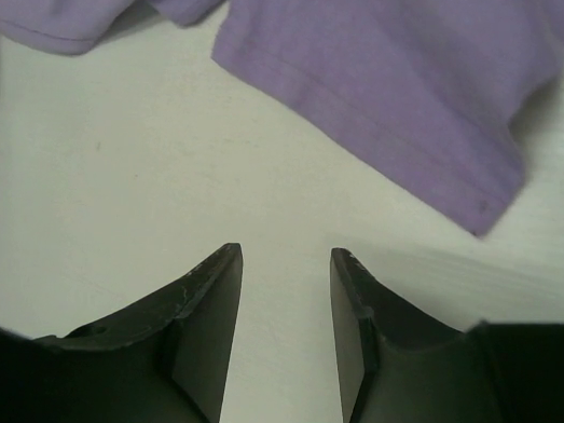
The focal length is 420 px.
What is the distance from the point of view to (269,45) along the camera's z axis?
0.792ft

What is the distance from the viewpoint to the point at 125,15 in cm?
32.1

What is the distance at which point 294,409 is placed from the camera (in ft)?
0.770

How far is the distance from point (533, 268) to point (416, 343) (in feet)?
0.416

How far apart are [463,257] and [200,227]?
163 millimetres

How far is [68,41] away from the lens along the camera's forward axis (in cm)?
35.9

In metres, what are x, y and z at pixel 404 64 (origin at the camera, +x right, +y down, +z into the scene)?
(0.058, -0.069, 0.196)

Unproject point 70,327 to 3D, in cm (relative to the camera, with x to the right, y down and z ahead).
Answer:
(-18.2, 10.0, 36.9)

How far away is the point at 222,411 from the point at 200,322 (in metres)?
0.202

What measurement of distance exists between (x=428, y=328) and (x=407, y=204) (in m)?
0.126

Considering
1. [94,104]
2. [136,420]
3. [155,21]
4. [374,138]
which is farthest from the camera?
[94,104]

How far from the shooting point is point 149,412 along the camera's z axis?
0.064 metres

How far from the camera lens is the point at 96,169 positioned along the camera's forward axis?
1.127ft

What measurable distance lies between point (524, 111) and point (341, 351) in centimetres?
12.7

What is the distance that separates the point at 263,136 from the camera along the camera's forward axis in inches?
9.67

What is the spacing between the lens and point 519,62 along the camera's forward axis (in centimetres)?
13.4

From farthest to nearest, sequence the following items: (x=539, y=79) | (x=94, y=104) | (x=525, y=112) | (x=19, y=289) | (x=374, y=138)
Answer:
1. (x=19, y=289)
2. (x=94, y=104)
3. (x=374, y=138)
4. (x=525, y=112)
5. (x=539, y=79)

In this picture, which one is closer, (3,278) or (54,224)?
(54,224)

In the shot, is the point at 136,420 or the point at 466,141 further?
the point at 466,141

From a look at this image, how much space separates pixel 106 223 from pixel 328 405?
0.219 metres

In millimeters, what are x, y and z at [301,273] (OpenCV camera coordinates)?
(11, 34, 231)

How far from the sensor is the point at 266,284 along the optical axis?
245 millimetres

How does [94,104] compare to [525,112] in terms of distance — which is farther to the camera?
[94,104]
